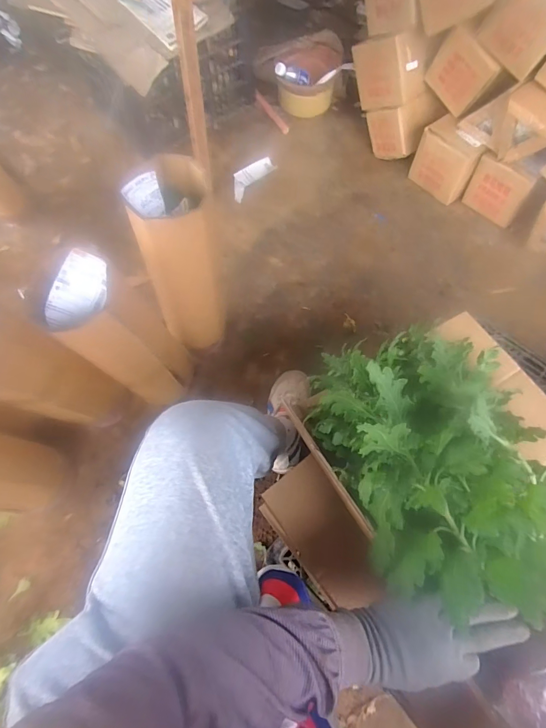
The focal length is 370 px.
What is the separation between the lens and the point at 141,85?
45.06 inches

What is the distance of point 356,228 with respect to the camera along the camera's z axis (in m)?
1.163

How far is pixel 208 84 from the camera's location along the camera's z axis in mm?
1257

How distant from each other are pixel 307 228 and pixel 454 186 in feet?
1.567

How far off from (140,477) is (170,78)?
132.1 cm

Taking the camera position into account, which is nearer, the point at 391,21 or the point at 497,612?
the point at 497,612

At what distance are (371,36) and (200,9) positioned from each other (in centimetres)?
48.9

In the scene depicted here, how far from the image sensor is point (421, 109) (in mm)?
1102

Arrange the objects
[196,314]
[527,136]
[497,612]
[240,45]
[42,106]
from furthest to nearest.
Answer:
[42,106], [240,45], [527,136], [196,314], [497,612]

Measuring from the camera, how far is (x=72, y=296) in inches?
22.00

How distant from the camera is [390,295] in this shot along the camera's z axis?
1040 mm

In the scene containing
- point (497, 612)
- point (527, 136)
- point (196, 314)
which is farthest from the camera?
point (527, 136)

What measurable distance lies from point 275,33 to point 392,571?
214.3 centimetres

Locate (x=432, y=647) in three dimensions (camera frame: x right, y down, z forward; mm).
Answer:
(153, 272, 359)

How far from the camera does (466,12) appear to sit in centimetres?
91.3

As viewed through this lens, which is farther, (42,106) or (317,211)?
(42,106)

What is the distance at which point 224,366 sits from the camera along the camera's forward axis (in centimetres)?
94.1

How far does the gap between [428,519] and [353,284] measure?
76.6 centimetres

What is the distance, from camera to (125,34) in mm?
1054

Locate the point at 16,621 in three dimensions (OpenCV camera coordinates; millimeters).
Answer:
(-521, 523, 761)

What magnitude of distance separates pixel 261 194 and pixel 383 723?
1332 mm

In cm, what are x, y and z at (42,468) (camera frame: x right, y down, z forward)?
(-50.2, 22.9, 81.7)
